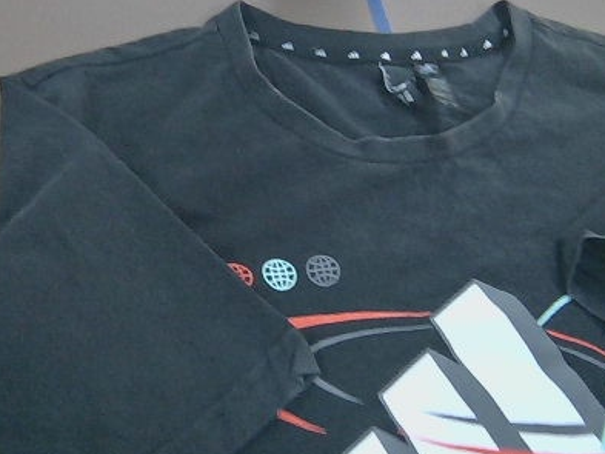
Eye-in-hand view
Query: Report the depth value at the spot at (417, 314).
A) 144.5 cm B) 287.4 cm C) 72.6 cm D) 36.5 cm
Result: D
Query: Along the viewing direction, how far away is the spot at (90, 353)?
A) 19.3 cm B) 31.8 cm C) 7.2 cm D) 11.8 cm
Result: B
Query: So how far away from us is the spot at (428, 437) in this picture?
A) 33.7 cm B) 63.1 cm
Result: A
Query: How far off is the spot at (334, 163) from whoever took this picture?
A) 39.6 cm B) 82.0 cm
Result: A
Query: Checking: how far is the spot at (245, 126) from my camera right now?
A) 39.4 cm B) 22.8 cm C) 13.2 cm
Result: A
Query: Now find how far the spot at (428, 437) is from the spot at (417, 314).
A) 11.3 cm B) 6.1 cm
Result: B
